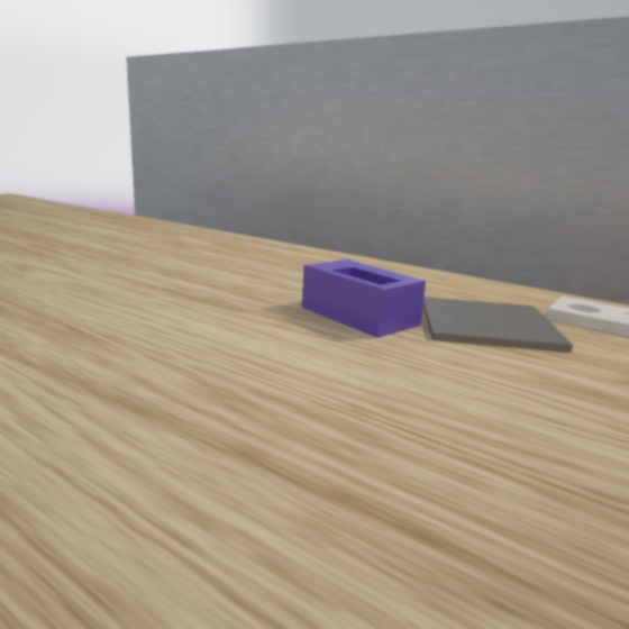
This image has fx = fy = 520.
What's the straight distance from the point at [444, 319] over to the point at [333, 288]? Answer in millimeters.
86
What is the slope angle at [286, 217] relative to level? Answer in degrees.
90
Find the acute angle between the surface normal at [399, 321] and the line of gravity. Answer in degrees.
90
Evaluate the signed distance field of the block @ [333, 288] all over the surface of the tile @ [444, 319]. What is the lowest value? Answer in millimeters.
6
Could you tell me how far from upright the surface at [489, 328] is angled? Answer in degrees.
90
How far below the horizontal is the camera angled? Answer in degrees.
18
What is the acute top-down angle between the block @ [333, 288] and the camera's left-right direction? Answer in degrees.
49
